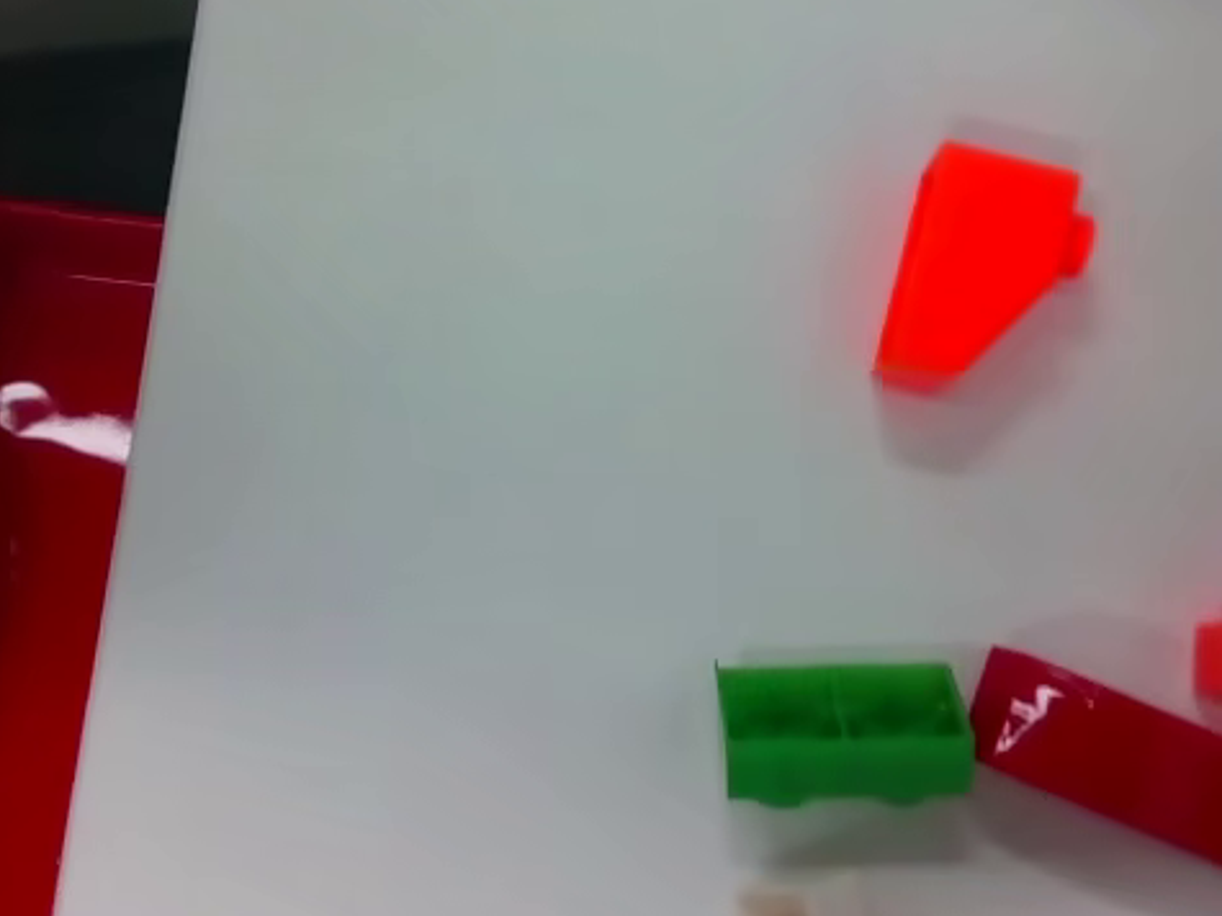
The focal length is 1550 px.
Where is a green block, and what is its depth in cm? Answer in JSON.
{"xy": [847, 729], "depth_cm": 19.8}
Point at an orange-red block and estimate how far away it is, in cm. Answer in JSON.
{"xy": [973, 261], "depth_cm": 20.7}
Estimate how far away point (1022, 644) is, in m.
0.210
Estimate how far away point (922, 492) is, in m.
0.215
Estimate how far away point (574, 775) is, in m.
0.208
